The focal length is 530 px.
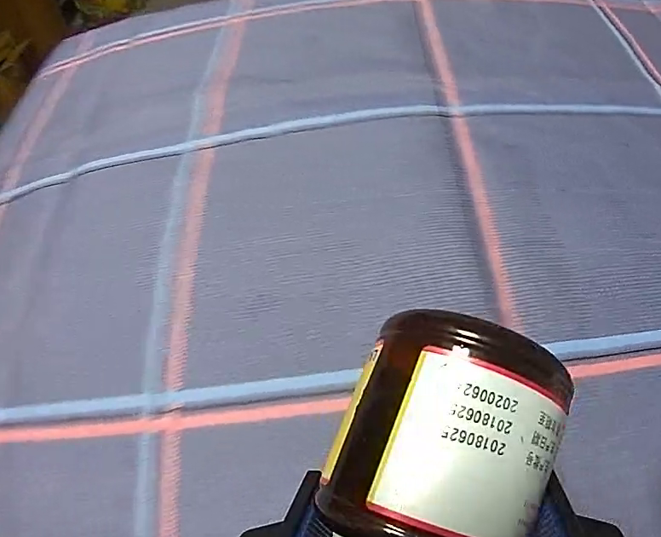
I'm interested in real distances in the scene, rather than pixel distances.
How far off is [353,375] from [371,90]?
0.191m

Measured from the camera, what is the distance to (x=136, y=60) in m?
0.391

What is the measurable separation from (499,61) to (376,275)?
0.195 metres

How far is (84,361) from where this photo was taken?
0.235 m

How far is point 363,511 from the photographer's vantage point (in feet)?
0.282

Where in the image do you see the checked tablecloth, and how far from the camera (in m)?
(300, 196), 0.272 m

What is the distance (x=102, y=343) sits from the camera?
238 millimetres

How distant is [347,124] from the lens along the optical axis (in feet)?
0.989

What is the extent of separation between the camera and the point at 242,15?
16.01 inches

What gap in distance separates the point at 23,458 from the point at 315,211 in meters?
0.191

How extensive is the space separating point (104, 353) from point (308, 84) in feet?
0.677

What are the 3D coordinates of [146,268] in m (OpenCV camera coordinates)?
(-0.096, -0.003, 0.260)

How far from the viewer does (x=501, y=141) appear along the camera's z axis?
28.0 centimetres

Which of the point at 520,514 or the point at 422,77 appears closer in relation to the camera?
the point at 520,514

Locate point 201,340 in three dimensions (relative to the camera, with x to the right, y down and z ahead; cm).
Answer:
(-5.9, 3.1, 23.1)

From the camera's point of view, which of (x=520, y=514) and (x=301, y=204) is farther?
(x=301, y=204)

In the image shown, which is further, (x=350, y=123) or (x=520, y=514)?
(x=350, y=123)

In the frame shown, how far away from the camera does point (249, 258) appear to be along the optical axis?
9.96 inches
